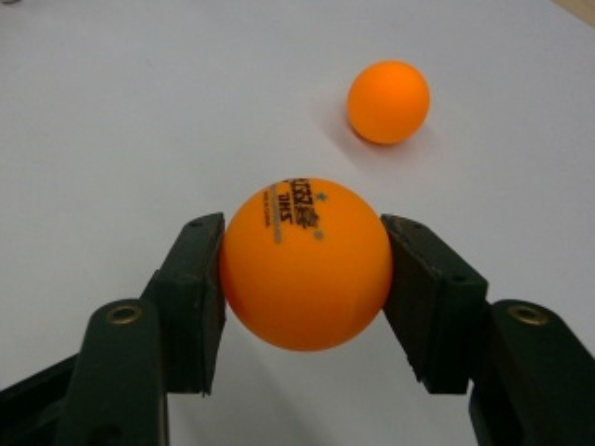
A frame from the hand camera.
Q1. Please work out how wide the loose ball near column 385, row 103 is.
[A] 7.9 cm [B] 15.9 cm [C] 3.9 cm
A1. [C] 3.9 cm

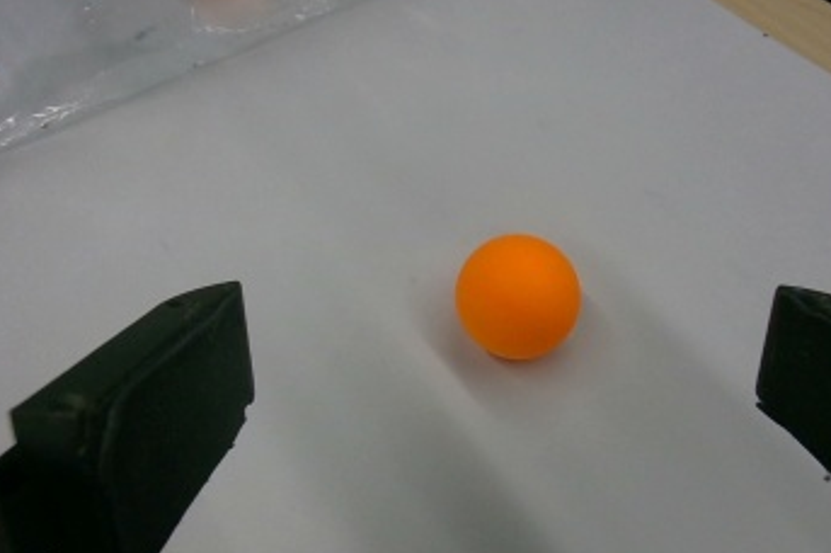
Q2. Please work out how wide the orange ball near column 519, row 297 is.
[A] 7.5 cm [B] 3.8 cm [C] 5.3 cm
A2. [B] 3.8 cm

